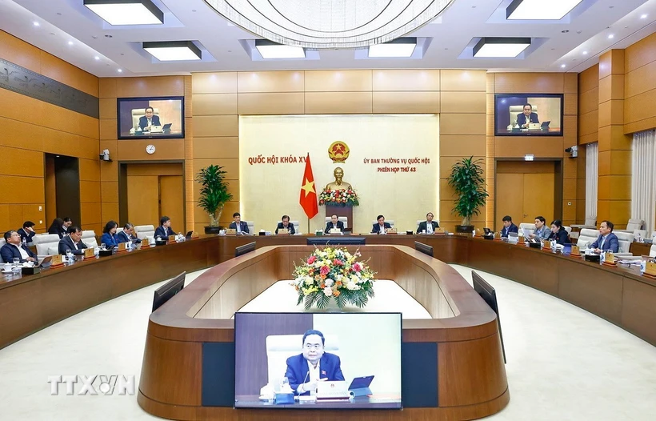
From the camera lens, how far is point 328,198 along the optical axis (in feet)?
33.0

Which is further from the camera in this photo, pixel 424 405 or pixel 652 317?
pixel 652 317

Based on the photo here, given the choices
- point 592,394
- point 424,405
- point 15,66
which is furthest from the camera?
point 15,66

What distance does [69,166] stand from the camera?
32.9 ft

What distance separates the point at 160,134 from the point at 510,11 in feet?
27.5

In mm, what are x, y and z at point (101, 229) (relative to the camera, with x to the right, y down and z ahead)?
(-6005, 498, 10875)

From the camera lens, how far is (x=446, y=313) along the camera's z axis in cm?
326

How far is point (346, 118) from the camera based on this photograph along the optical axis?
408 inches

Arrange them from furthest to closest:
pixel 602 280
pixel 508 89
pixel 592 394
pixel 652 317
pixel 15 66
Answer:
pixel 508 89, pixel 15 66, pixel 602 280, pixel 652 317, pixel 592 394

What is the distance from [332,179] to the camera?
1045 centimetres

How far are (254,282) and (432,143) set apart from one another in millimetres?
6795

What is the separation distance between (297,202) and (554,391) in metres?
8.18

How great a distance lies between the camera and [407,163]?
1039cm

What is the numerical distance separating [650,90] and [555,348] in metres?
7.19

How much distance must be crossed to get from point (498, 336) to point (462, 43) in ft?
23.1

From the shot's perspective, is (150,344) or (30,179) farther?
(30,179)

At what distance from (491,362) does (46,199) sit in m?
11.0

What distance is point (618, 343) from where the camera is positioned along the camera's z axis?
377cm

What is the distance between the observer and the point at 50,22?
6.98 meters

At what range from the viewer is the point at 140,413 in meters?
2.42

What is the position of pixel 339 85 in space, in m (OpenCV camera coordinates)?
(0.29, -3.12, 10.23)

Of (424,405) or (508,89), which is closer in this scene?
(424,405)

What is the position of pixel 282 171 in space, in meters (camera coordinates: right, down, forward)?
(-1.15, -0.99, 10.47)
